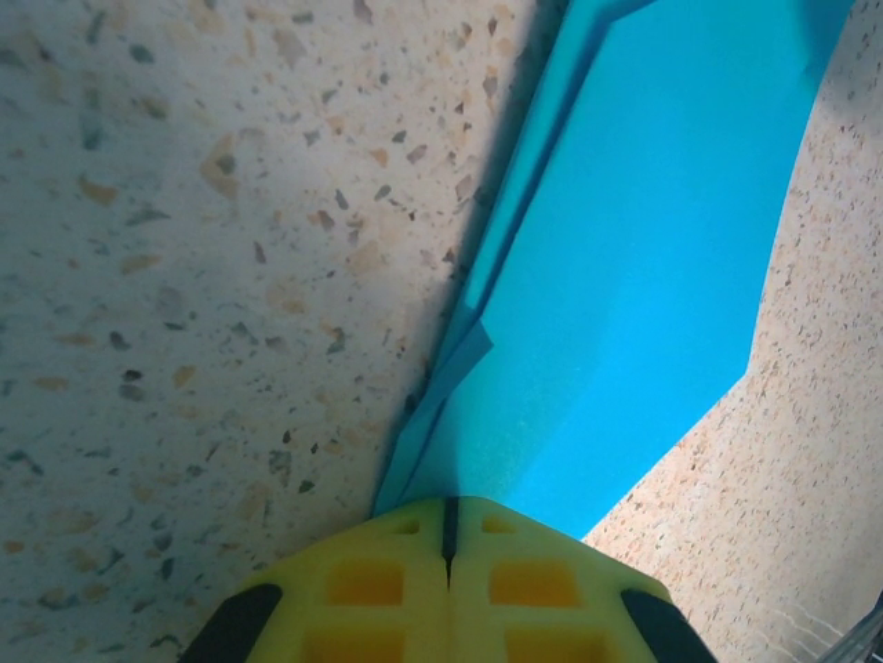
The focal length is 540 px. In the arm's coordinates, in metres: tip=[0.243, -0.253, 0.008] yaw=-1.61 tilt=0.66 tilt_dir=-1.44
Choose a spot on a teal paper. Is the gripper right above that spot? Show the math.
Teal paper: pixel (614, 314)
Spot straight below the gripper: (441, 521)
Gap right in the picture ≈ 0.038 m
Gap up in the picture ≈ 0.033 m
Picture right, in the arm's axes = (cos(yaw), sin(yaw)) = (cos(-1.61), sin(-1.61)) = (-0.039, -0.999)
Picture up, in the arm's axes = (-sin(yaw), cos(yaw)) = (0.999, -0.039)
Move = gap right × picture right + gap up × picture up = 0.038 × (-0.039, -0.999) + 0.033 × (0.999, -0.039) = (0.031, -0.039) m
Goal = tip + move = (0.243, -0.253) + (0.031, -0.039) = (0.274, -0.292) m
Length of the move = √(0.031² + (-0.039)²) = 0.050 m
Lined up (within 0.02 m)? 0.050 ≥ 0.02, so no
